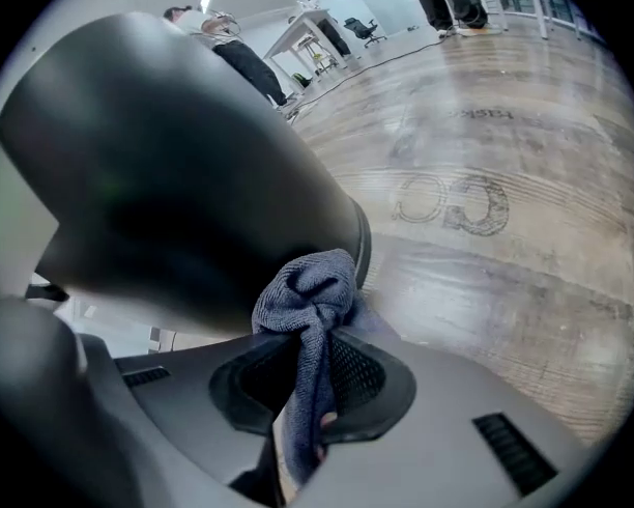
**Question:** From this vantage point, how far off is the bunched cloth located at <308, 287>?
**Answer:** About 3.9 inches

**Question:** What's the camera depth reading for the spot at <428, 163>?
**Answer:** About 5.7 inches

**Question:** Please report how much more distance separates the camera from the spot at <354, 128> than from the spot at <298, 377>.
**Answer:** About 7.4 inches

